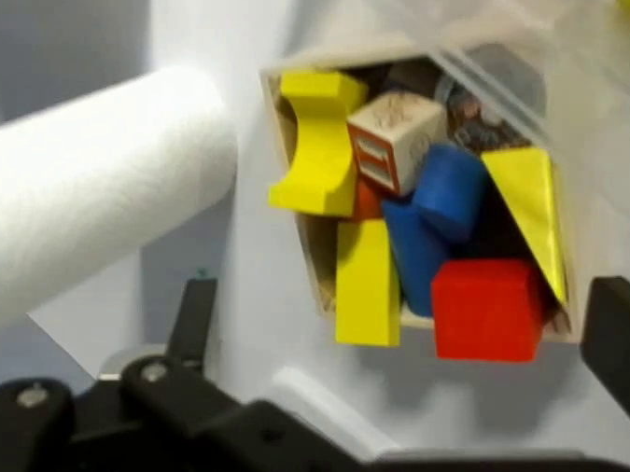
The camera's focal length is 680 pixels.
Q: Check whether the distance from the camera to the point at (129, 303) exceeds 250mm. (yes/no)
A: yes
Q: Measure how far the point at (225, 294) and the point at (393, 336) are from each other.
A: 186mm
Q: Is distance camera to the point at (300, 354) smaller than 600mm? (yes/no)
A: yes
